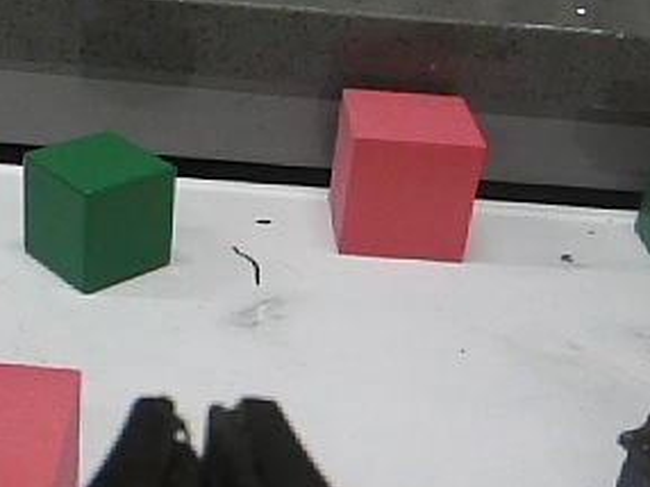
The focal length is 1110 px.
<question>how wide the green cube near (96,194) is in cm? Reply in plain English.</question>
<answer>About 6.3 cm.</answer>
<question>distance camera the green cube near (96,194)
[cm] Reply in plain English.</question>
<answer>The depth is 45.6 cm.</answer>
